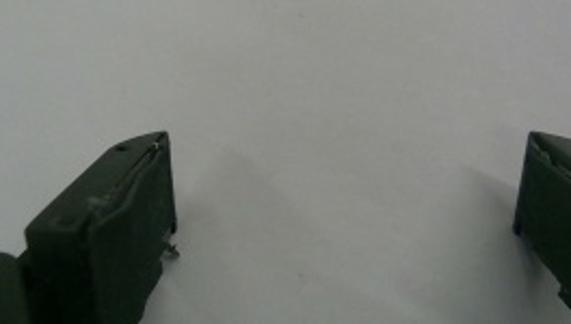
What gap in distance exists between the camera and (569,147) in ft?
0.264

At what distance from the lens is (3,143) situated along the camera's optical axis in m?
0.117

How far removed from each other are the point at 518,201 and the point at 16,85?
12.7 cm

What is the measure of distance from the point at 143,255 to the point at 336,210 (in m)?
0.045

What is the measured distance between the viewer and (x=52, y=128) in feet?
0.387

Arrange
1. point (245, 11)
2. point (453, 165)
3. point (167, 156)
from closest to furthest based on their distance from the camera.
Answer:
point (167, 156) < point (453, 165) < point (245, 11)

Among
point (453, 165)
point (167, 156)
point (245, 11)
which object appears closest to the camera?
point (167, 156)

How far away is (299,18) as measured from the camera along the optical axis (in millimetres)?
130

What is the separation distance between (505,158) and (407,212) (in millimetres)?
29

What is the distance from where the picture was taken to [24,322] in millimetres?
52

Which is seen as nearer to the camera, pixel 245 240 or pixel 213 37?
pixel 245 240

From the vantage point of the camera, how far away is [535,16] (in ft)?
0.427

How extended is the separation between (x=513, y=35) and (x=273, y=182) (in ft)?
0.261

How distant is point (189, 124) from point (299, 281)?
0.047 metres

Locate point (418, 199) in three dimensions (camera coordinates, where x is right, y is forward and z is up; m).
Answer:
(0.030, 0.106, -0.009)

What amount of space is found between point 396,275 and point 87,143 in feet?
0.257

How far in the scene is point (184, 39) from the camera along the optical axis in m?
0.128

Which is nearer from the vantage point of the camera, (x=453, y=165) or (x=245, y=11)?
(x=453, y=165)

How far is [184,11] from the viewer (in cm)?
13.3

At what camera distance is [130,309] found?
0.071m

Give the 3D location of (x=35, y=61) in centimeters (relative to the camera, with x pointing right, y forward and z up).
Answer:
(-6.7, 12.7, 2.7)

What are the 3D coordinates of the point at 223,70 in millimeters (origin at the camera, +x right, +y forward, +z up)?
(-16, 123, 24)

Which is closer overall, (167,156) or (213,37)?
(167,156)
